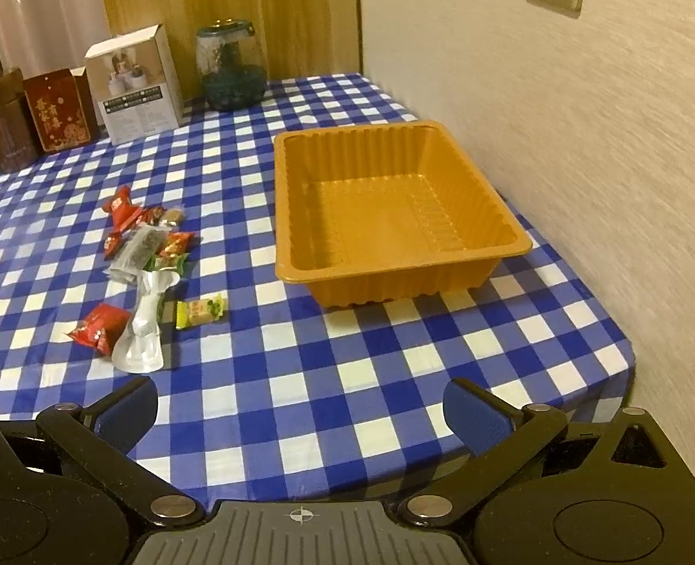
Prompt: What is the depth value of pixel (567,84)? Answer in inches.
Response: 13.9

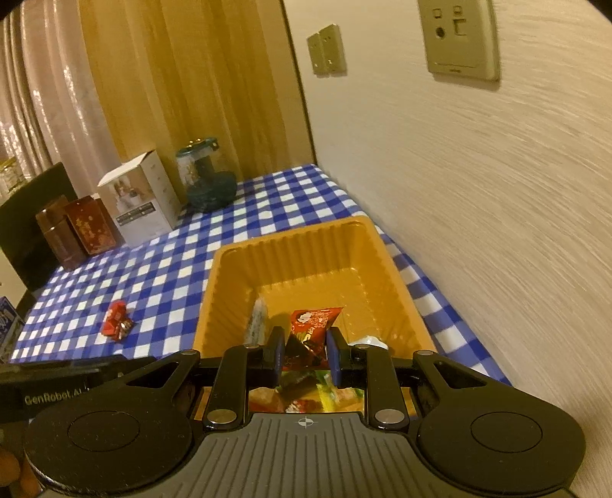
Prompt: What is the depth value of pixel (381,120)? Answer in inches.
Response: 13.1

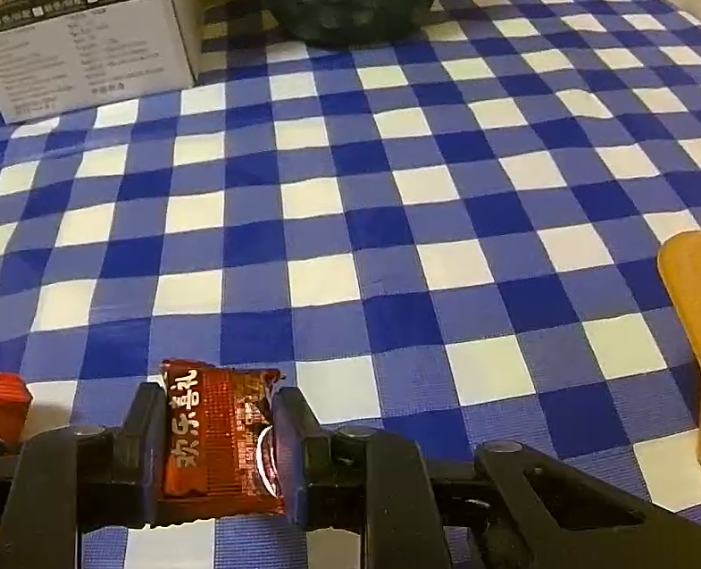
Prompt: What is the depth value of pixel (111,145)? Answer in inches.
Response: 13.9

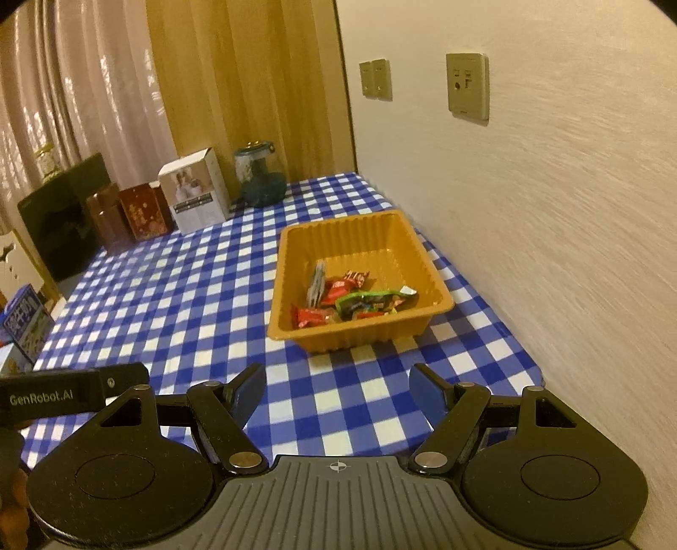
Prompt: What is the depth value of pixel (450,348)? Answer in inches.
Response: 14.6

